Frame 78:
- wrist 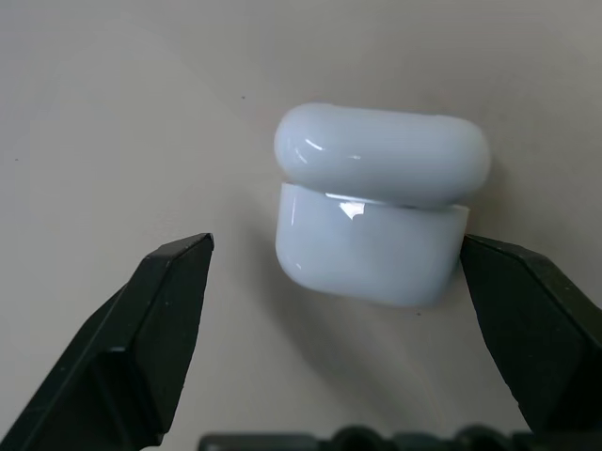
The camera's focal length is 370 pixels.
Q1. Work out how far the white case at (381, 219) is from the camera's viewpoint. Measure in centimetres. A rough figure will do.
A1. 8 cm

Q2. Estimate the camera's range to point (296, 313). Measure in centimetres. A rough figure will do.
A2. 11 cm

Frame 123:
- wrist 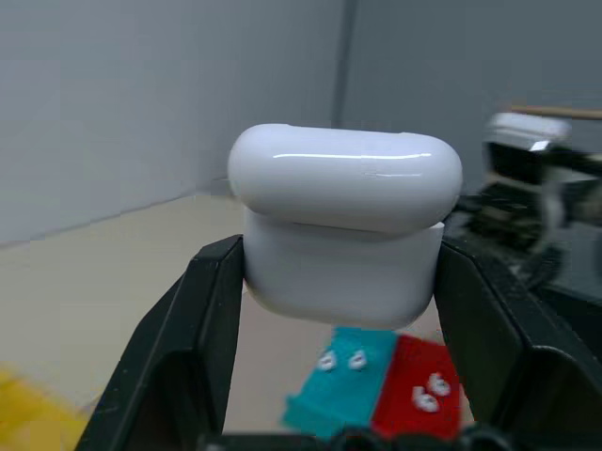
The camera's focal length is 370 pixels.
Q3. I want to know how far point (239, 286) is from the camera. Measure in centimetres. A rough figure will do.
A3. 10 cm

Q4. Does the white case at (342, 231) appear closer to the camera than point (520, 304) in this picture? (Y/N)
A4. N

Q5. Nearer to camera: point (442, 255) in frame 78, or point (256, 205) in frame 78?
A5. point (442, 255) in frame 78

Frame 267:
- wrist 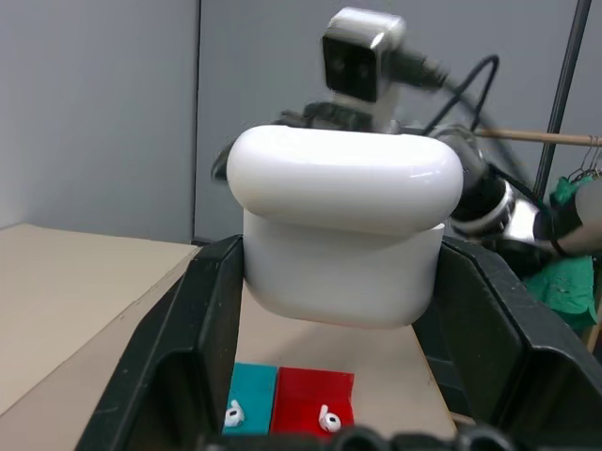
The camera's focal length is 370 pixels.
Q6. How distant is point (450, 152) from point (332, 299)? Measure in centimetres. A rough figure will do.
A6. 4 cm

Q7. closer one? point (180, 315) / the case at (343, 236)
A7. point (180, 315)

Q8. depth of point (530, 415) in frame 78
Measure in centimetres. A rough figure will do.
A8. 7 cm

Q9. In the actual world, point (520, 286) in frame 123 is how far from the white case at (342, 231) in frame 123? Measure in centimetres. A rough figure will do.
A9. 4 cm

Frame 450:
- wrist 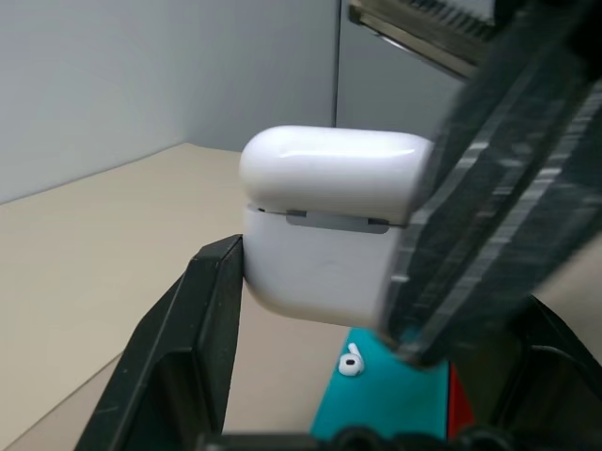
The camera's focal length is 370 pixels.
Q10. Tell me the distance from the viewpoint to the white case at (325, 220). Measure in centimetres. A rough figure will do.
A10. 8 cm

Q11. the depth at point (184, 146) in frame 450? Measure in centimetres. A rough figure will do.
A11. 83 cm

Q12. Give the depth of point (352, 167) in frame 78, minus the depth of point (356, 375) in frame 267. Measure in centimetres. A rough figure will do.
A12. -30 cm

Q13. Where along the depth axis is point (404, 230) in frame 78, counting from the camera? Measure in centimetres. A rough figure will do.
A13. 8 cm

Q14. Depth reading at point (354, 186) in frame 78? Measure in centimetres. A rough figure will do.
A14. 8 cm

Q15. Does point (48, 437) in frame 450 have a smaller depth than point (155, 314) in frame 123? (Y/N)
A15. N

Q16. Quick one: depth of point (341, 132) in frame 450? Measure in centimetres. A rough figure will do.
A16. 8 cm

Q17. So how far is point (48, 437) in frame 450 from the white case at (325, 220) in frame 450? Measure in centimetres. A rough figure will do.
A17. 26 cm

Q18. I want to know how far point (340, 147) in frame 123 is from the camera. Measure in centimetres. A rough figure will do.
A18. 8 cm

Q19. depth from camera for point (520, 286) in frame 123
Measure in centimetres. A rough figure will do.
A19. 7 cm

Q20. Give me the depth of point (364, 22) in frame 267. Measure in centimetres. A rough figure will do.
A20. 21 cm

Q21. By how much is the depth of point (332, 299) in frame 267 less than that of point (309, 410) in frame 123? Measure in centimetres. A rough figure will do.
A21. 22 cm

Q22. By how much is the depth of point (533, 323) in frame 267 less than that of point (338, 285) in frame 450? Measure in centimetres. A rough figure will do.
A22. 2 cm

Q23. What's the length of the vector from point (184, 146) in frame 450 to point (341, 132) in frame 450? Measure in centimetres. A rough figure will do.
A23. 81 cm

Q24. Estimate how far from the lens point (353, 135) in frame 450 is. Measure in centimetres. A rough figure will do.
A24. 8 cm

